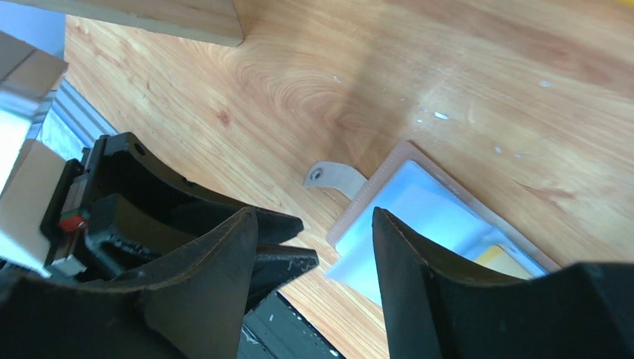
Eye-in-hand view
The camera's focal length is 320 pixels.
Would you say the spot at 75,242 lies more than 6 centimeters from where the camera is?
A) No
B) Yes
B)
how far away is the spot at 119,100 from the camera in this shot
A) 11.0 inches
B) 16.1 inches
B)
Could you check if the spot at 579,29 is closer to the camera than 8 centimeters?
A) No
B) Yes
A)
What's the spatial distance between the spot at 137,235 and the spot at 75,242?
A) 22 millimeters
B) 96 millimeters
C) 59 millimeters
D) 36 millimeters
A)
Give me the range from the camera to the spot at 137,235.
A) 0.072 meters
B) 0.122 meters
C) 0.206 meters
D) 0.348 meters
B)
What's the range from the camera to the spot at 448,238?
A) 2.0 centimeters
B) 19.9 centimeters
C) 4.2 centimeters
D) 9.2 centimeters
B)
